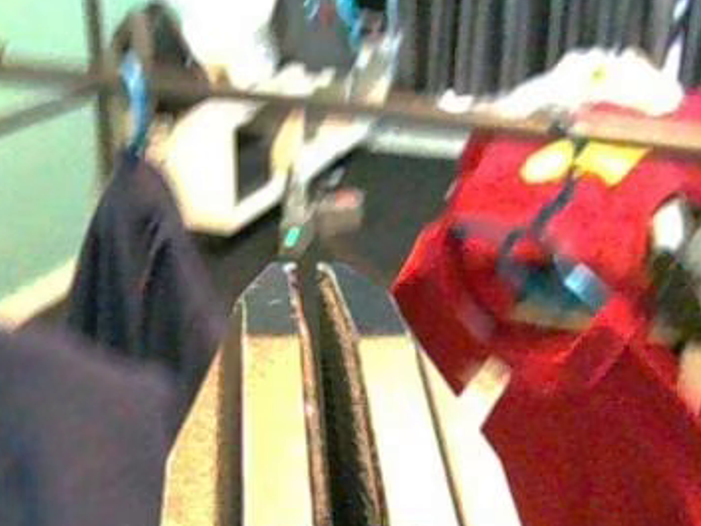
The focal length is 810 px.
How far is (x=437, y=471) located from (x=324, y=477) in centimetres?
1.0

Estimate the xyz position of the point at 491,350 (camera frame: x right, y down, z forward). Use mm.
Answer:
(83, 51, 503)

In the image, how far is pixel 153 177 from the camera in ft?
1.71

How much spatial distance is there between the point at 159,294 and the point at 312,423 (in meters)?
0.41

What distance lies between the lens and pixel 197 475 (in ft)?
0.24

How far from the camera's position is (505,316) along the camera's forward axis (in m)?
0.51

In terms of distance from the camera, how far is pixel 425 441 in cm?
7.6

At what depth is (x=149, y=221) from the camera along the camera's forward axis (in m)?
0.50

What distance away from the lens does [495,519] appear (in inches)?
2.88

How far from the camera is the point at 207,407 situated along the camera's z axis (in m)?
0.08

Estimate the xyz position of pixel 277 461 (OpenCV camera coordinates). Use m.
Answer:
(-0.007, 0.018, 0.073)

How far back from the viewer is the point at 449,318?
0.52 meters

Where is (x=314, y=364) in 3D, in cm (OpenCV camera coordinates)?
(-0.4, 1.1, 9.0)

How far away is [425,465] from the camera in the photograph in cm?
7.5
